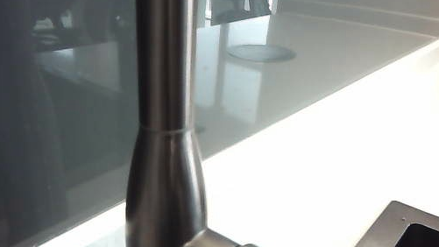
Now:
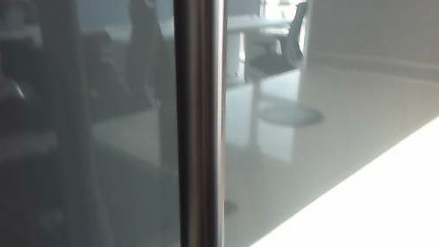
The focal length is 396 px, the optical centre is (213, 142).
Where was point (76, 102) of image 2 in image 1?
out of view
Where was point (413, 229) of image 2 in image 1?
[388, 151]
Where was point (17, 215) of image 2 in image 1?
out of view
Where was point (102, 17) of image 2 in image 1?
out of view
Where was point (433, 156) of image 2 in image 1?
[405, 91]
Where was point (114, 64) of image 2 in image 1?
out of view
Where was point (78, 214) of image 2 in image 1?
[5, 67]
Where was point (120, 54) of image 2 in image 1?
out of view
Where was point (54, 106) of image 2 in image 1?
out of view
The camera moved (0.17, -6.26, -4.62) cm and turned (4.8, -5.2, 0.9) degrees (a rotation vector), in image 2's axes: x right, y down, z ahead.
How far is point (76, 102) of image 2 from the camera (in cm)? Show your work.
Same point in image 1: out of view, so can't triangulate
Depth by eye ≈ 23.0 cm
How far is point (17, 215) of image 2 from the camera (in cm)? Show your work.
Same point in image 1: out of view, so can't triangulate
Depth by eye ≈ 22.3 cm
